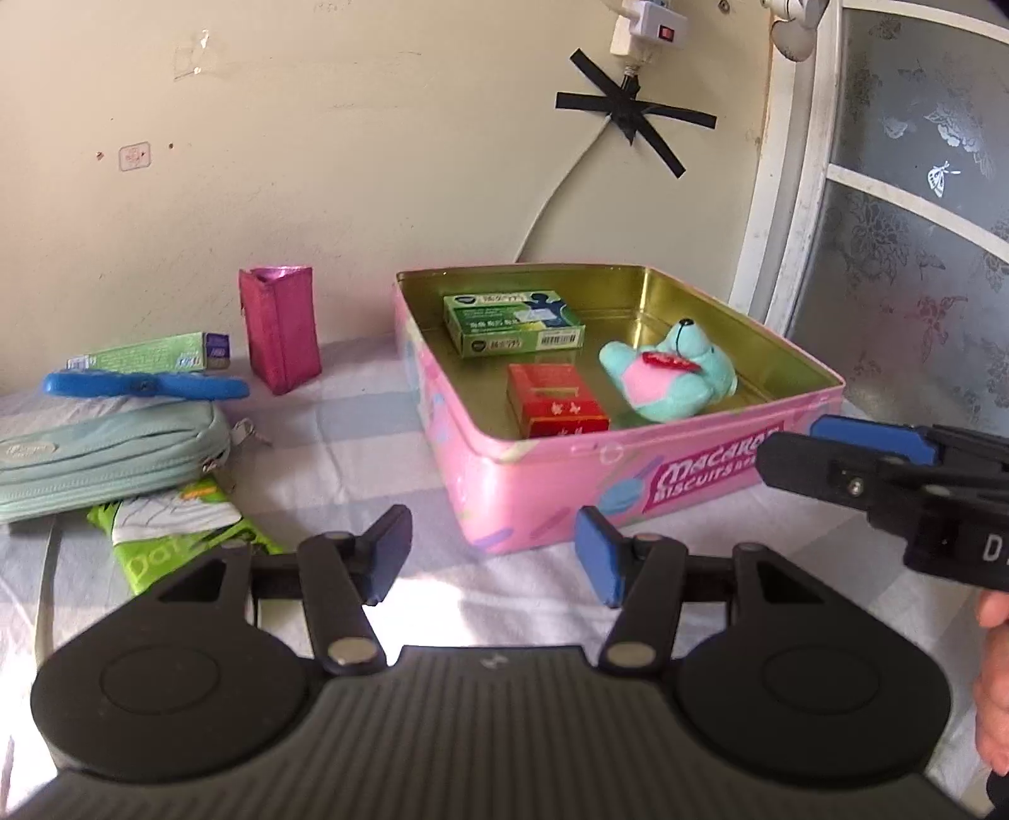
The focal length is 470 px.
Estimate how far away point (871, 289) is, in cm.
44.4
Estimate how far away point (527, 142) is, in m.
0.416
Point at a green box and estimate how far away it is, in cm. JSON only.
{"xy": [512, 322], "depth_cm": 42.9}
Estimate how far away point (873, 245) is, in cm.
42.7
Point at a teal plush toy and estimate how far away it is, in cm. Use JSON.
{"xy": [668, 379], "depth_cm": 31.3}
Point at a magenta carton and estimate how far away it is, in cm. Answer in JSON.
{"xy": [277, 328], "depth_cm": 33.5}
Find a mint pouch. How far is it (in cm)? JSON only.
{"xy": [107, 455], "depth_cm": 20.3}
